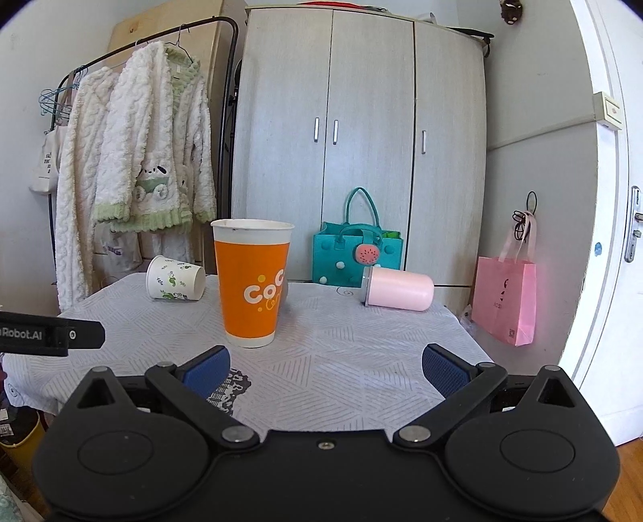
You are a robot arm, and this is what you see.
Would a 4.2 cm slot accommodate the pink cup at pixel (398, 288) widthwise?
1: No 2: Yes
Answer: 1: No
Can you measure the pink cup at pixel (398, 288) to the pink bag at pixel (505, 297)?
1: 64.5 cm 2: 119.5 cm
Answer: 1: 64.5 cm
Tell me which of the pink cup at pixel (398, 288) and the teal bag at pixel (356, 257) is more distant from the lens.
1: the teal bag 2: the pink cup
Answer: 1: the teal bag
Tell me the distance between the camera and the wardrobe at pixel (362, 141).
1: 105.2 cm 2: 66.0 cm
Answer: 1: 105.2 cm
